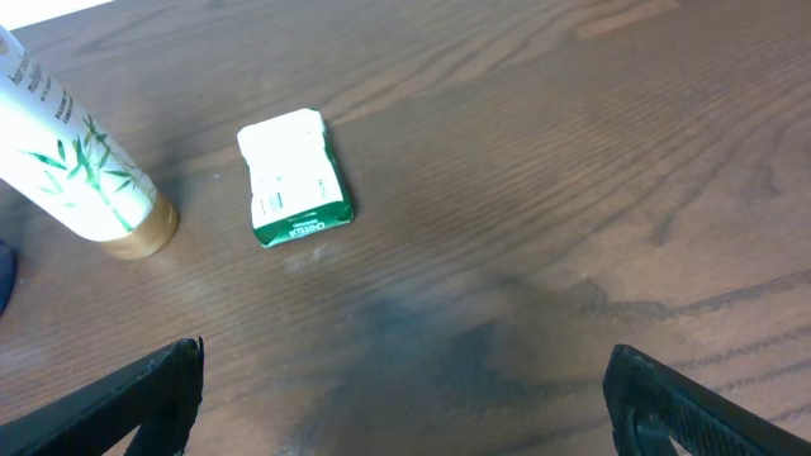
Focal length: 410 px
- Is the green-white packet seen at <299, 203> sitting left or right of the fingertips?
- Left.
